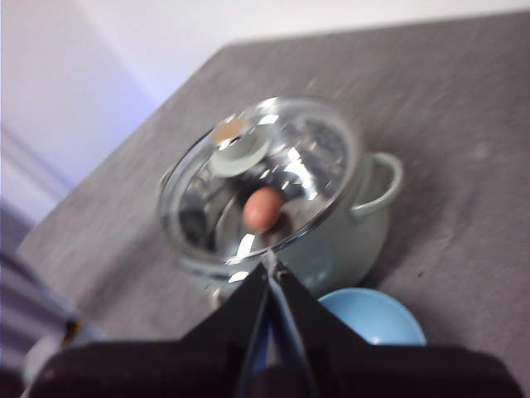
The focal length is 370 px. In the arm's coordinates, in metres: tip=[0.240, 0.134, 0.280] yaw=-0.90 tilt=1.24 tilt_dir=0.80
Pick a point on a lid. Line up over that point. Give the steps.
Lid: at (293, 147)
Where the gripper would land: below the image
Error right in the image ≈ -0.030 m
Error up in the image ≈ 0.313 m
Image right, in the arm's axes = (cos(yaw), sin(yaw)) = (cos(-0.90), sin(-0.90)) = (0.622, -0.783)
Image up, in the arm's axes = (-sin(yaw), cos(yaw)) = (0.783, 0.622)
Move = error right * image right + error up * image up = -0.030 * (0.622, -0.783) + 0.313 * (0.783, 0.622) = (0.226, 0.218) m
Goal = tip + move = (0.240, 0.134) + (0.226, 0.218) = (0.466, 0.352) m
Length of the move = sqrt(0.226^2 + 0.218^2) = 0.314 m
Already lined up (within 0.02 m)? 0.314 >= 0.02, so no
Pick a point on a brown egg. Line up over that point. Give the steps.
Brown egg: at (262, 207)
Where the gripper would land: below the image
Error right in the image ≈ -0.076 m
Error up in the image ≈ 0.234 m
Image right, in the arm's axes = (cos(yaw), sin(yaw)) = (cos(-0.90), sin(-0.90)) = (0.622, -0.783)
Image up, in the arm's axes = (-sin(yaw), cos(yaw)) = (0.783, 0.622)
Move = error right * image right + error up * image up = -0.076 * (0.622, -0.783) + 0.234 * (0.783, 0.622) = (0.136, 0.205) m
Goal = tip + move = (0.240, 0.134) + (0.136, 0.205) = (0.376, 0.339) m
Length of the move = sqrt(0.136^2 + 0.205^2) = 0.246 m
Already lined up (within 0.02 m)? 0.246 >= 0.02, so no
